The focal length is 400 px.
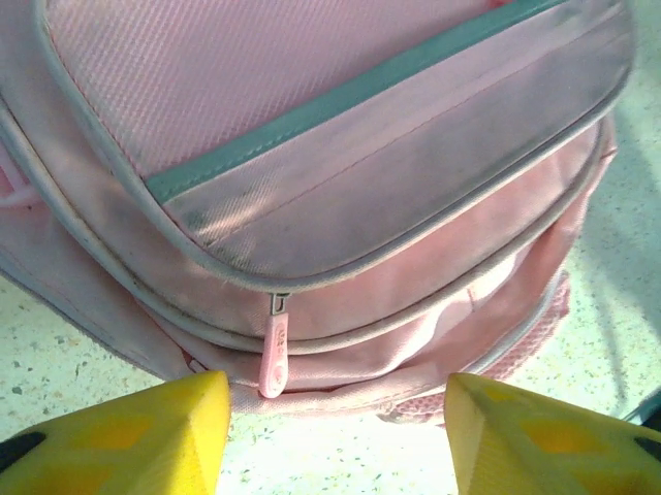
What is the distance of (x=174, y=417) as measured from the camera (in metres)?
0.07

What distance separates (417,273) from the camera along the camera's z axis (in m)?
0.16

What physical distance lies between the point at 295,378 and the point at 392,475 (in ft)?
0.43

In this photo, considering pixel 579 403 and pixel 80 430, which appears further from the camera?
pixel 579 403

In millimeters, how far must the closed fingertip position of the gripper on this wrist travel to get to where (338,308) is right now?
61

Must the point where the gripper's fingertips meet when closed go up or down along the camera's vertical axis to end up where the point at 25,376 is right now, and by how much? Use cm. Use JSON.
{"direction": "down", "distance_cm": 2.7}

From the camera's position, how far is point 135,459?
5.8 centimetres

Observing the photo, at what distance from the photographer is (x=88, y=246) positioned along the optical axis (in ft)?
0.46

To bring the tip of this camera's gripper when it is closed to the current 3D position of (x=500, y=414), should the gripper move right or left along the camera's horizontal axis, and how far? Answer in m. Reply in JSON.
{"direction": "right", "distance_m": 0.028}

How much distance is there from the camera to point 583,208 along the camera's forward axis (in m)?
0.21

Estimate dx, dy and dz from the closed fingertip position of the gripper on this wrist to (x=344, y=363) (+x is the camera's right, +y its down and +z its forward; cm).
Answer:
(0.4, 1.3, 6.9)

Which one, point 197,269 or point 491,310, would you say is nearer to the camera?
point 197,269

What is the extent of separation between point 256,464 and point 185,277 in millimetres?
130

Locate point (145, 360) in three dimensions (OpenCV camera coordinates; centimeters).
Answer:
(-7.0, 4.3, 15.2)

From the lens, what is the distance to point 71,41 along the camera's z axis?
0.13 meters

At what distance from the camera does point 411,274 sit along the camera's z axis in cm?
16.2

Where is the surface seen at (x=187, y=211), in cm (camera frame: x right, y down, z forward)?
(-4.4, -1.1, 12.4)

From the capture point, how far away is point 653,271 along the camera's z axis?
34.2cm

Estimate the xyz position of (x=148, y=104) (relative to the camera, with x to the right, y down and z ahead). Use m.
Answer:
(-0.060, -0.047, 0.132)

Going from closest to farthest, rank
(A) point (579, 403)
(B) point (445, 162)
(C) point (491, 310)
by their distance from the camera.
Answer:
(B) point (445, 162)
(C) point (491, 310)
(A) point (579, 403)

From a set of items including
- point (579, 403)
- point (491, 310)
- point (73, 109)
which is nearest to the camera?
point (73, 109)

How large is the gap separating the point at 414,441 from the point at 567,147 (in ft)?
0.62

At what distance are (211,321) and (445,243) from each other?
0.320 feet

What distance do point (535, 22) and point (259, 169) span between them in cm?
13.8

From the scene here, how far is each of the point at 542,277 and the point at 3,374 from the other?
0.864 ft

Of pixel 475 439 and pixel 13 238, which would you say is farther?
pixel 13 238

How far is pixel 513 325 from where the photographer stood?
19.4 centimetres
